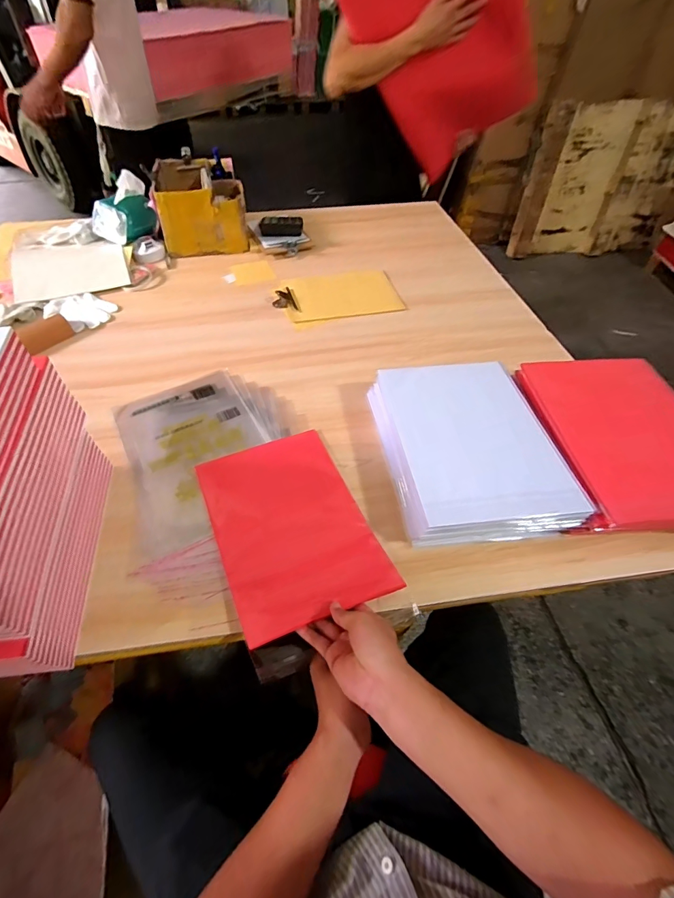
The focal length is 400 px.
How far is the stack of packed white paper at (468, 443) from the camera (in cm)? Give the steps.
Opposite edges: (378, 372), (595, 511)
Actual size ≈ 39.2 cm
Size in pixels = √((595 − 378)² + (511 − 372)²) = 258 px
Distance from the camera = focal length × actual size / size in pixels = 400 × 39.2 / 258 = 60.8 cm
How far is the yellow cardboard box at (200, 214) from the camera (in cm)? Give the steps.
Opposite edges: (199, 158), (199, 256)
Actual size ≈ 26.1 cm
Size in pixels = 256 − 158 = 98 px
Distance from the camera = focal length × actual size / size in pixels = 400 × 26.1 / 98 = 106.5 cm
